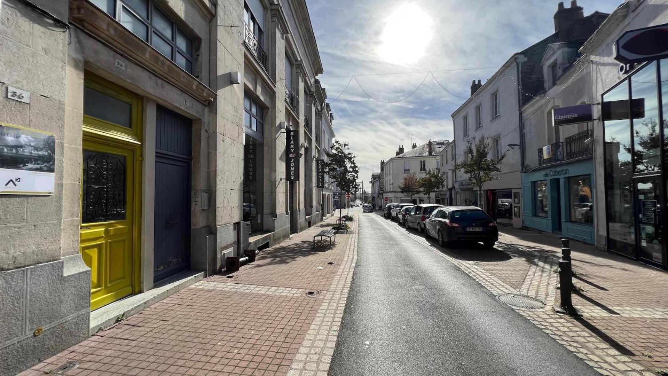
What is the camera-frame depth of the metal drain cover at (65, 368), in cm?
302.1
